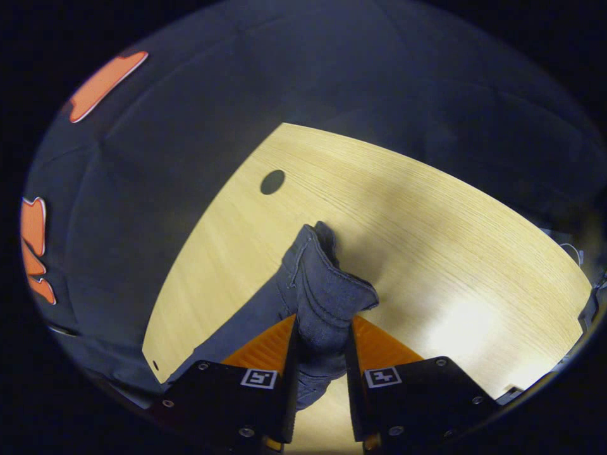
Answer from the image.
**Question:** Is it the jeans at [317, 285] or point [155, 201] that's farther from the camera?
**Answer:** point [155, 201]

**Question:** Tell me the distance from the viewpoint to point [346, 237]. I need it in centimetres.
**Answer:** ~23.9 centimetres

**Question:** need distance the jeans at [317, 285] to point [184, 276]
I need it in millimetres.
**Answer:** ~357 millimetres

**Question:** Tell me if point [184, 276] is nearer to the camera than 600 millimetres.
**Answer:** yep

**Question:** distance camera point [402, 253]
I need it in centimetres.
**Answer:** ~19.8 centimetres

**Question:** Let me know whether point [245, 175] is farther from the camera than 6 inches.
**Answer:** yep

